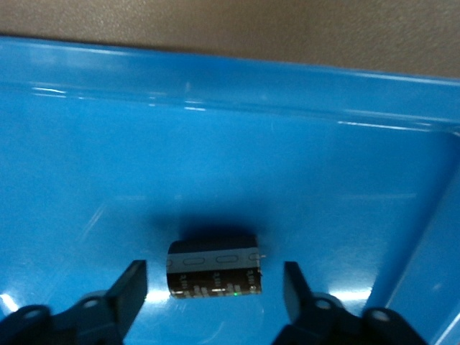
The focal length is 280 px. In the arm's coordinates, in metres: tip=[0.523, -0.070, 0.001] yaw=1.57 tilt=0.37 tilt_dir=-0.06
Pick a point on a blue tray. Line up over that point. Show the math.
Blue tray: at (216, 144)
Spot straight below the gripper: (215, 272)
Gap right in the image ≈ 0.004 m
Gap up in the image ≈ 0.083 m
Image right, in the arm's axes = (cos(yaw), sin(yaw)) = (cos(1.57), sin(1.57)) = (0.001, 1.000)
Image up, in the arm's axes = (-sin(yaw), cos(yaw)) = (-1.000, 0.001)
Move = gap right × image right + gap up × image up = 0.004 × (0.001, 1.000) + 0.083 × (-1.000, 0.001) = (-0.083, 0.004) m
Target = tip + move = (0.523, -0.070) + (-0.083, 0.004) = (0.440, -0.066) m
Length of the move = √((-0.083)² + 0.004²) = 0.083 m
Lined up before moving (within 0.02 m)? 0.083 ≥ 0.02, so no
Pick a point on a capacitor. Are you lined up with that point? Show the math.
Capacitor: at (215, 270)
Spot straight below the gripper: (215, 272)
Gap right in the image ≈ 0.003 m
Gap up in the image ≈ 0.028 m
Image right, in the arm's axes = (cos(yaw), sin(yaw)) = (cos(1.57), sin(1.57)) = (0.001, 1.000)
Image up, in the arm's axes = (-sin(yaw), cos(yaw)) = (-1.000, 0.001)
Move = gap right × image right + gap up × image up = 0.003 × (0.001, 1.000) + 0.028 × (-1.000, 0.001) = (-0.028, 0.003) m
Target = tip + move = (0.523, -0.070) + (-0.028, 0.003) = (0.495, -0.067) m
Length of the move = √((-0.028)² + 0.003²) = 0.028 m
Lined up (within 0.02 m)? 0.028 ≥ 0.02, so no
